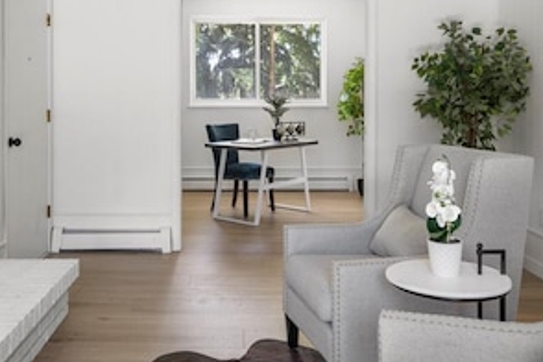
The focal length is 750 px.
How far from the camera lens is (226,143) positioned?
25.0 ft

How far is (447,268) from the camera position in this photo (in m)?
2.34

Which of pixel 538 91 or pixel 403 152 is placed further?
pixel 538 91

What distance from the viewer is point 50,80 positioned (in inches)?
227

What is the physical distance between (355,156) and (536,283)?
5.32 meters

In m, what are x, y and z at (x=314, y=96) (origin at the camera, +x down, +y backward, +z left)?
(-1.11, -10.07, -0.58)

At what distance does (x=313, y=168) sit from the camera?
9997 mm

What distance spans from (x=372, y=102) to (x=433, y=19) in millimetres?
787

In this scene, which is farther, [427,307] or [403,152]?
[403,152]

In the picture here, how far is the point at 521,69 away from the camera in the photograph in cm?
515

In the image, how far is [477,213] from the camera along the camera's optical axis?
2.77 metres

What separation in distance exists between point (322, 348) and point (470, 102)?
291 centimetres

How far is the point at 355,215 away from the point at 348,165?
91.1 inches

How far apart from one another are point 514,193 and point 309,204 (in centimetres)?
558

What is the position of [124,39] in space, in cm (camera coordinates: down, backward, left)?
(-108, -582, 112)

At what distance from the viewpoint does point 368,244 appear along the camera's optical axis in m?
3.42

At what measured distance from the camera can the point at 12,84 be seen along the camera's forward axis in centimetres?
480

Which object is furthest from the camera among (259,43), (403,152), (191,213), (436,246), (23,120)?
(259,43)

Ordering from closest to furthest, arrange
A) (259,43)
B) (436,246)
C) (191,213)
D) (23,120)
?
(436,246) < (23,120) < (191,213) < (259,43)

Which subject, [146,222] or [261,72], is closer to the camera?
[146,222]

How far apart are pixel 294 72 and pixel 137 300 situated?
6209 millimetres

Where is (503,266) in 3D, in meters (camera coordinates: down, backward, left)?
(0.28, -2.44, -0.76)

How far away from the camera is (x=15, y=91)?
192 inches
